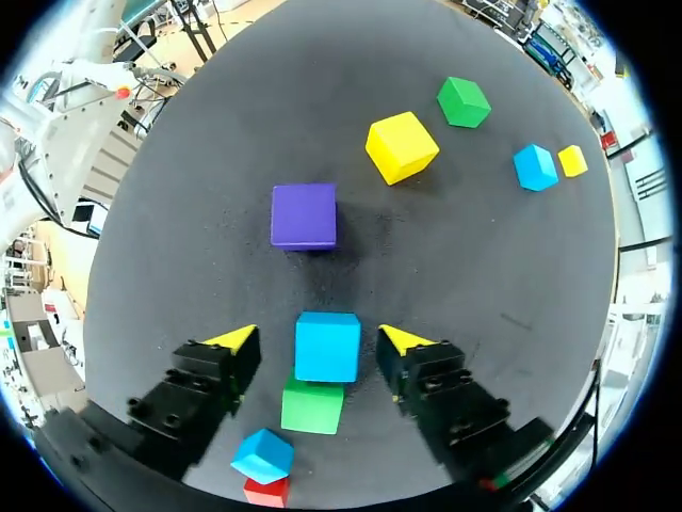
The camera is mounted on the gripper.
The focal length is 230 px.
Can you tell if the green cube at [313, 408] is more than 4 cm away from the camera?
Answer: Yes
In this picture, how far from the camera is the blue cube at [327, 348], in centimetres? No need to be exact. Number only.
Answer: 9
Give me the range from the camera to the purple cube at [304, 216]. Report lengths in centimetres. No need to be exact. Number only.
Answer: 10
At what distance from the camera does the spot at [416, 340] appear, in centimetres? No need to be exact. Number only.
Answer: 8
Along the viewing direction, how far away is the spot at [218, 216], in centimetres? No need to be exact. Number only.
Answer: 13
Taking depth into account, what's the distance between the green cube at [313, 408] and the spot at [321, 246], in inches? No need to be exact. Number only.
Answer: 3
